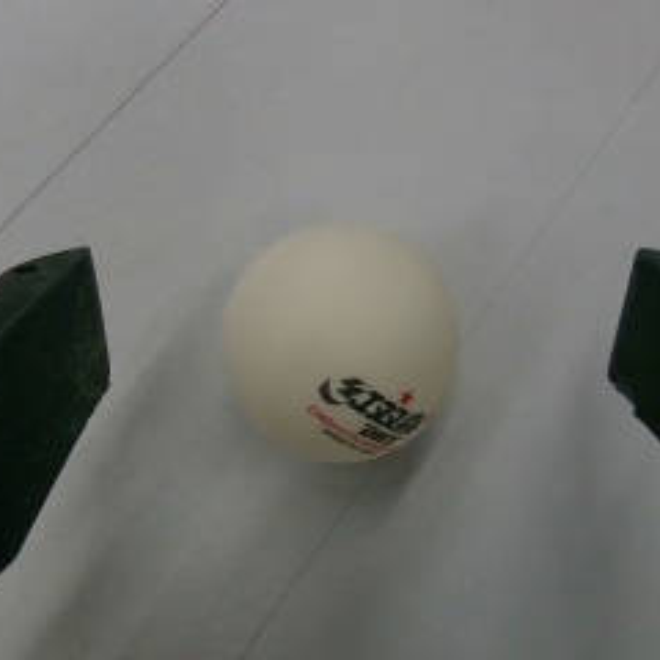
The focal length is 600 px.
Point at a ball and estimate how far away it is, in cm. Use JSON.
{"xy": [339, 342], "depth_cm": 8.5}
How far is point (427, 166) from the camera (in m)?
0.135
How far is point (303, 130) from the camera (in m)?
0.135
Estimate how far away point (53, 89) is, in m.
0.133
